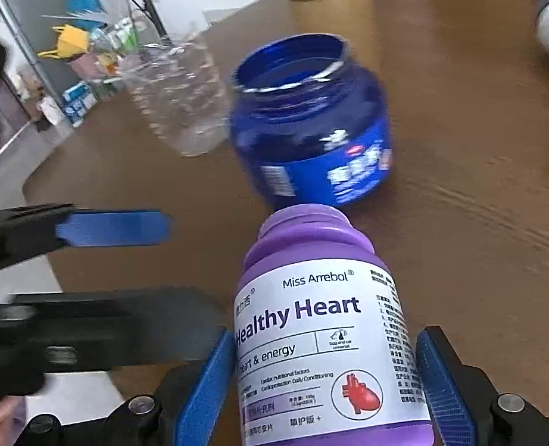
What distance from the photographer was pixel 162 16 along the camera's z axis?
1.45 m

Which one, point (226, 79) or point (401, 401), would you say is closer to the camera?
point (401, 401)

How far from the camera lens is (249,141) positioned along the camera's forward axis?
0.594 feet

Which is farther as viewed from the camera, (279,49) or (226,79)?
(226,79)

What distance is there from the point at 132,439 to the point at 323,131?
0.470 ft

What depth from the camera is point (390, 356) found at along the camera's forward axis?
96 millimetres

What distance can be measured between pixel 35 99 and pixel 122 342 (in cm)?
362.3

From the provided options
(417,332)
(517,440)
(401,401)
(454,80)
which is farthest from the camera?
(454,80)

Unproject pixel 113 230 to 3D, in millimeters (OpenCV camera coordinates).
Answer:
(-83, 3, 174)

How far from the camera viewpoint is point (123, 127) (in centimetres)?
38.6

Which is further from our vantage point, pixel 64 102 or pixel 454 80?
pixel 64 102

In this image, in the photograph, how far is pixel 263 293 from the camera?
0.11 meters

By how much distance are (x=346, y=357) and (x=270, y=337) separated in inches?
0.90

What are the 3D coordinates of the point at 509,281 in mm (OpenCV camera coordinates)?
(109, 27, 145)

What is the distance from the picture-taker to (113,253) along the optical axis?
0.25m

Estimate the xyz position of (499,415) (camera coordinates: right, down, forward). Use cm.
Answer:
(4.8, 4.3, 6.2)

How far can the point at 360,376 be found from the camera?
9.0cm

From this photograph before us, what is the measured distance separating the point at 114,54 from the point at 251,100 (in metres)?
1.76

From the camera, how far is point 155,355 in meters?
0.08

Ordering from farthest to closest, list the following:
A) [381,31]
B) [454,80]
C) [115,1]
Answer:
[115,1] → [381,31] → [454,80]

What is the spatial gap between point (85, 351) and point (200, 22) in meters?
1.50

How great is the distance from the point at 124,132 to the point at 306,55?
0.27 metres

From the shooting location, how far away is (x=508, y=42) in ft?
0.89
